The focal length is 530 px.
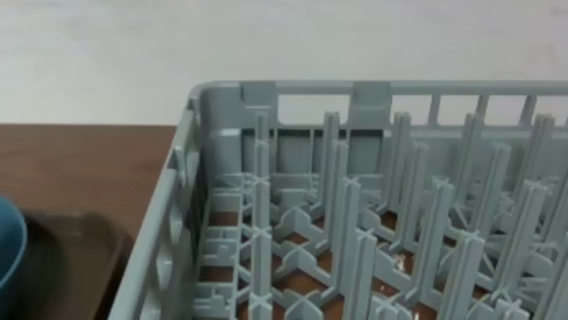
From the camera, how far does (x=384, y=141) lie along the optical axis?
0.469 m

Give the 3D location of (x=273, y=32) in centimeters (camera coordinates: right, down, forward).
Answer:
(-1.3, -13.4, 57.6)

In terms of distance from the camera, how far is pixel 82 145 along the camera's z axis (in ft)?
1.864

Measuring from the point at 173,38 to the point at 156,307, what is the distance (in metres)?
0.396

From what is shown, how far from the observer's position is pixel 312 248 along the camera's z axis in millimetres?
403

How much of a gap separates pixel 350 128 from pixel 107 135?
0.287 metres

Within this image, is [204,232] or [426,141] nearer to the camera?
[204,232]

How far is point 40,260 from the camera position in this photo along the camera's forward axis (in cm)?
38.8

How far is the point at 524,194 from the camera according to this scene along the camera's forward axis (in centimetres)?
34.5

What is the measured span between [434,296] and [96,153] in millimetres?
369

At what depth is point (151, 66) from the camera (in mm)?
588

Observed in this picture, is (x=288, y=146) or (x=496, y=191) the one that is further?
(x=288, y=146)

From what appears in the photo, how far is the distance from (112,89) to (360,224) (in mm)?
331

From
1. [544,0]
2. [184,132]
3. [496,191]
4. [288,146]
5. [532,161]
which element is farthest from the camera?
[544,0]

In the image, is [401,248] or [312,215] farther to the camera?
[312,215]

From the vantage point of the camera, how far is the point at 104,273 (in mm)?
376

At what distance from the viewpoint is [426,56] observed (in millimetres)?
589

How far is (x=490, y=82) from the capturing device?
1.546 ft

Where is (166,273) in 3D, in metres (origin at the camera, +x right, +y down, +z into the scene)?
(-0.059, 0.057, 0.261)

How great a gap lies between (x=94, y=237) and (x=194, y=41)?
0.255 metres

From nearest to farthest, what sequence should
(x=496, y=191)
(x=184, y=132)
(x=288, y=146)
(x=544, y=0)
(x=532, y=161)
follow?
(x=184, y=132)
(x=496, y=191)
(x=532, y=161)
(x=288, y=146)
(x=544, y=0)

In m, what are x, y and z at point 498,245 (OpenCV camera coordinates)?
(0.158, 0.064, 0.409)

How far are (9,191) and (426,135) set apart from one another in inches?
14.89
